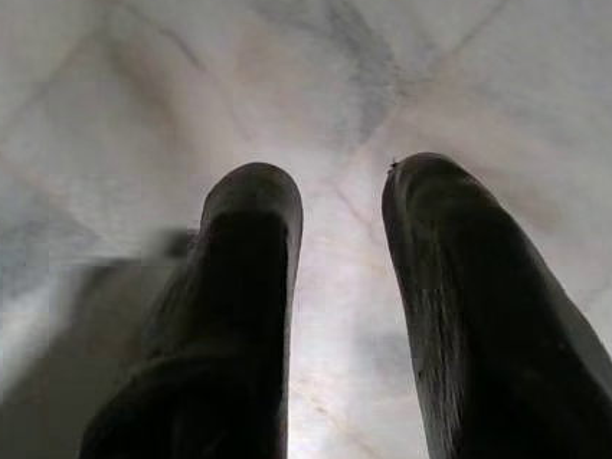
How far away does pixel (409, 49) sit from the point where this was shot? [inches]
23.5 in

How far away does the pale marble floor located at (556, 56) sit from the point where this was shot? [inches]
23.9 in

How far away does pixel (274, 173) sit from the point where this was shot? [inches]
3.6 in

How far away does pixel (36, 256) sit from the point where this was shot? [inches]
23.9 in

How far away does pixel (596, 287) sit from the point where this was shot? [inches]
25.0 in

